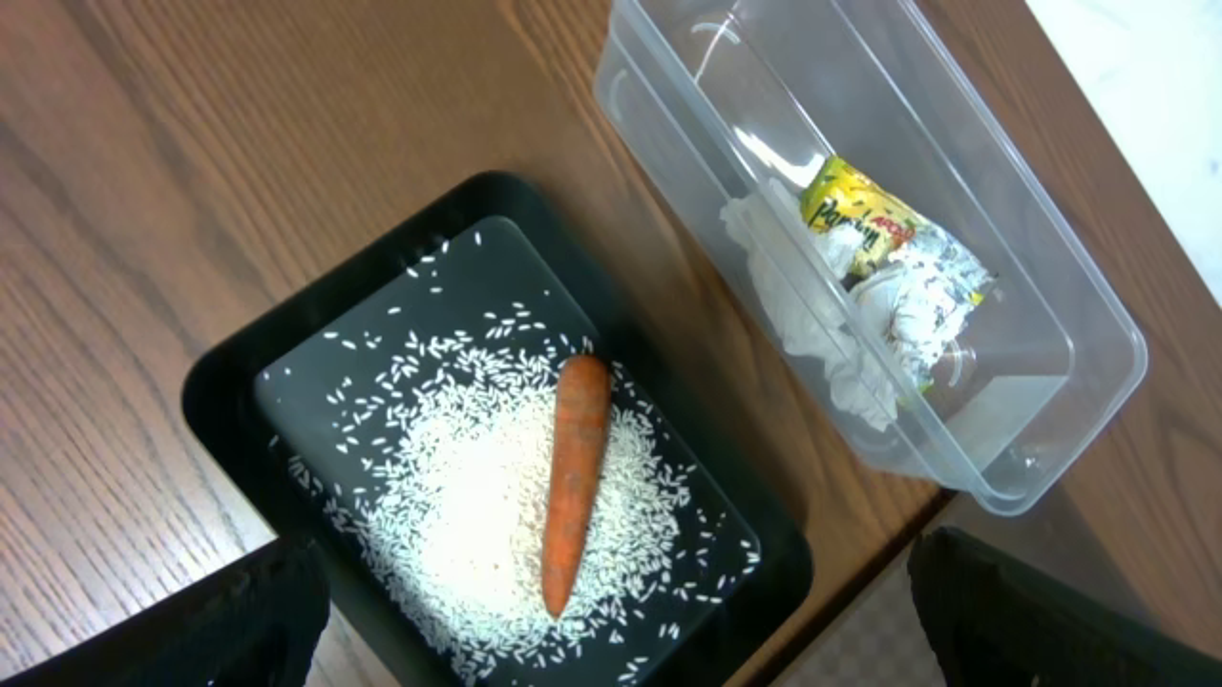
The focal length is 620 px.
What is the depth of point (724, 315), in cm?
36.5
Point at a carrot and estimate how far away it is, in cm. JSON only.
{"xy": [583, 390], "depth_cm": 31.1}
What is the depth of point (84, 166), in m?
0.294
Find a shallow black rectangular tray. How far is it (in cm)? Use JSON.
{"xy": [728, 630], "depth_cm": 33.5}
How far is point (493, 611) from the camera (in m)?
0.313
